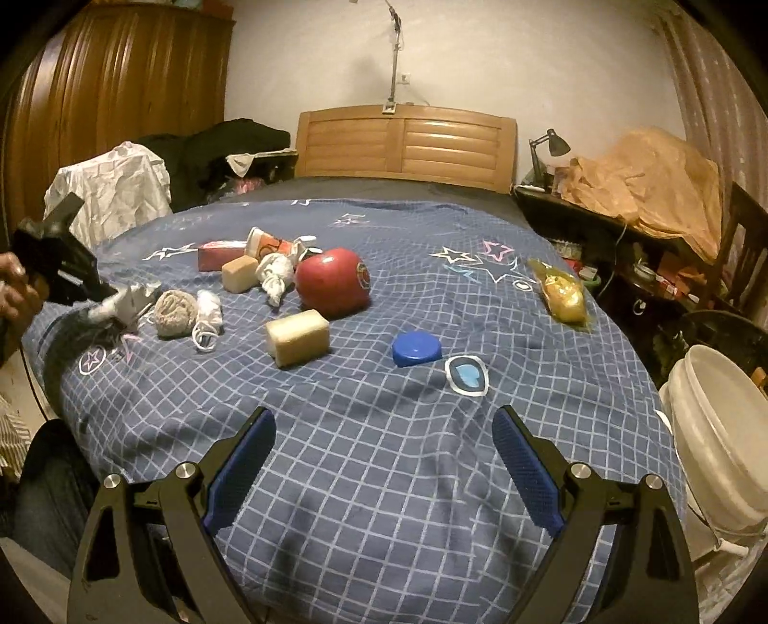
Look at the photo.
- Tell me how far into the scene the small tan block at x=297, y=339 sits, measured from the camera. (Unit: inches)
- Around 8.4 inches.
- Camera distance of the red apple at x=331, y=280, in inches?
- Around 10.7 inches.
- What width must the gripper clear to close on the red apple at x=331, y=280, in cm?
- About 7.2 centimetres, judging by the image.
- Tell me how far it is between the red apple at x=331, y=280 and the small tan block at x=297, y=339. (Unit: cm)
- Approximately 8.1 centimetres.
